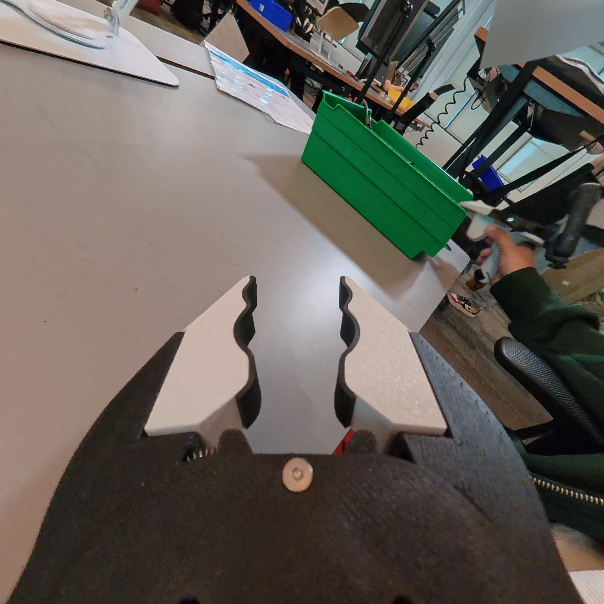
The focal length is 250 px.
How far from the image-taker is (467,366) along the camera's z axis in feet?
5.598

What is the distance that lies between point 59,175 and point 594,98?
1863 millimetres

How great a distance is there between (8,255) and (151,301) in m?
0.076

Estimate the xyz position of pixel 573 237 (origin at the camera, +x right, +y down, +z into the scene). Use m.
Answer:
(0.426, -0.101, 0.398)

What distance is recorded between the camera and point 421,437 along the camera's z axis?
61 millimetres

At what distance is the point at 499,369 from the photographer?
1.891 metres

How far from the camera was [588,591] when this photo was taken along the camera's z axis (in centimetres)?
16.0

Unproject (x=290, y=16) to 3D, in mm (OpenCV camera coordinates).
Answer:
(-88, -2245, 1991)

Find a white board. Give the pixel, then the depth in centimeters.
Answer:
(98, 53), 32.4 centimeters

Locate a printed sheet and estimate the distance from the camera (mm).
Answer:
(258, 91), 577 mm

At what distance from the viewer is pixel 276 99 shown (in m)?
0.614

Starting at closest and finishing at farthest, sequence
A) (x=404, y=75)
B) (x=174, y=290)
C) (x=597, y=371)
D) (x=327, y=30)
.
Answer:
1. (x=174, y=290)
2. (x=597, y=371)
3. (x=404, y=75)
4. (x=327, y=30)

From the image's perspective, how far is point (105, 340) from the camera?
142mm

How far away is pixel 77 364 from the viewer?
0.425 feet

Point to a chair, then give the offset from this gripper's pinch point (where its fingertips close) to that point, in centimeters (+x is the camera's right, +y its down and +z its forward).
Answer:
(549,385), offset (31.3, 12.0, 16.8)

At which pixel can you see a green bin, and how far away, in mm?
(376,176), 391 mm

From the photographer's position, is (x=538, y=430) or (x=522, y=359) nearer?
(x=522, y=359)

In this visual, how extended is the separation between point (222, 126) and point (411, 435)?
0.461 meters

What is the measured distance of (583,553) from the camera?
0.634ft

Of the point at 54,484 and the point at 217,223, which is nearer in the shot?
the point at 54,484

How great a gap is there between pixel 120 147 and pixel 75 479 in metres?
0.296
